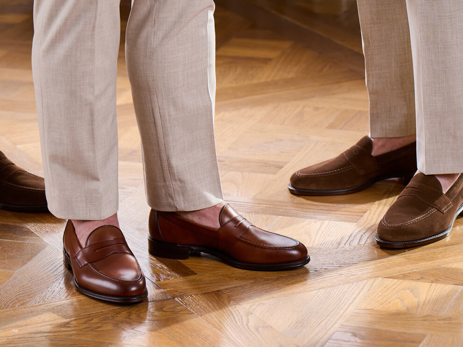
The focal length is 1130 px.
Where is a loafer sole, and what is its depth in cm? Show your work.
Location: (204, 250)
Edges: (148, 246), (308, 262)
Span in the image = sqrt((308 - 148)^2 + (262 - 246)^2) = 161 px
Physical span: about 28.1 cm
Distance from the camera = focal length * physical span / span in the image = 1130 * 28.1 / 161 = 197.2 cm
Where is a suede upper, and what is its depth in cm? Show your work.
Location: (354, 169)
Edges: (288, 186), (415, 155)
Span in the image = sqrt((415 - 288)^2 + (186 - 155)^2) = 131 px
Physical span: about 25.6 cm
Distance from the camera = focal length * physical span / span in the image = 1130 * 25.6 / 131 = 220.8 cm
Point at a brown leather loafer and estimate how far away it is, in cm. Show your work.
Location: (224, 242)
Edges: (149, 230), (308, 256)
Span in the image = sqrt((308 - 149)^2 + (256 - 230)^2) = 161 px
Physical span: about 27.6 cm
Distance from the camera = focal length * physical span / span in the image = 1130 * 27.6 / 161 = 193.7 cm
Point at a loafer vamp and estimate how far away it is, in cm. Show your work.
Location: (267, 247)
Edges: (232, 245), (307, 251)
Span in the image = sqrt((307 - 232)^2 + (251 - 245)^2) = 75 px
Physical span: about 12.6 cm
Distance from the camera = focal length * physical span / span in the image = 1130 * 12.6 / 75 = 189.8 cm
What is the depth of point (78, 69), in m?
1.758
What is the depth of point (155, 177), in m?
1.921
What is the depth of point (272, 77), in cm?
290.9
